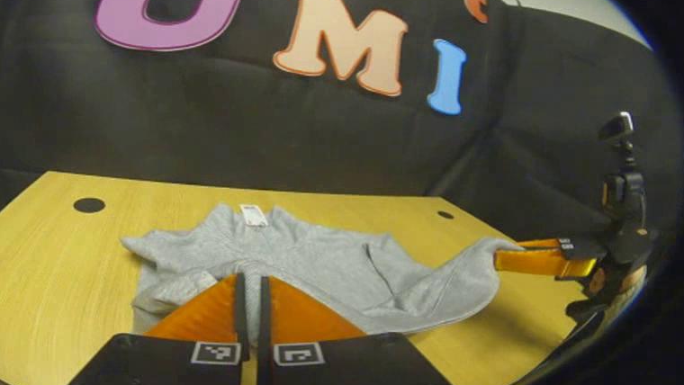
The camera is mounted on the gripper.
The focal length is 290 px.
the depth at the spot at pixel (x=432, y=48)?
approx. 700 millimetres
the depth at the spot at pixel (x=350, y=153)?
approx. 719 millimetres
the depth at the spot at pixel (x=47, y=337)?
approx. 124 millimetres
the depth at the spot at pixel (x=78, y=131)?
approx. 392 millimetres
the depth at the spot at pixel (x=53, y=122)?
approx. 342 millimetres
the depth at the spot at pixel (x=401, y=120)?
approx. 735 millimetres
